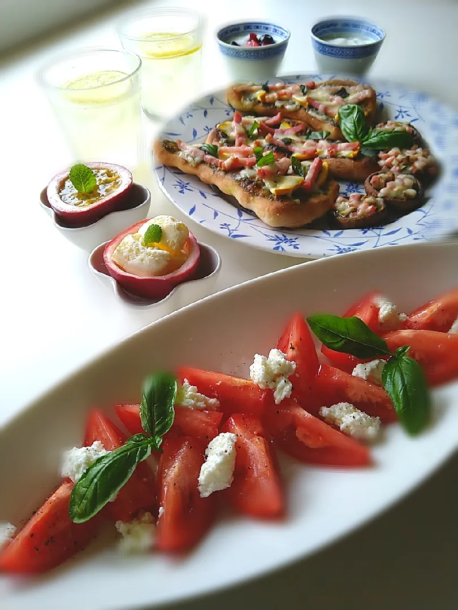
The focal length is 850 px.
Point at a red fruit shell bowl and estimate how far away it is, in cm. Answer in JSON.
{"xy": [157, 281], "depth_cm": 54.6}
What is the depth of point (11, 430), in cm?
44.3
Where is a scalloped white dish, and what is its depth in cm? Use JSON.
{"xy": [177, 292], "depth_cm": 54.3}
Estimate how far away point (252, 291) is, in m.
0.519
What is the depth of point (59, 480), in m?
0.446
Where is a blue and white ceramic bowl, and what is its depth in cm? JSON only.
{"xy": [251, 55], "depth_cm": 84.6}
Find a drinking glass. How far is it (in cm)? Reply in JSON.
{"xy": [98, 104], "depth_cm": 69.4}
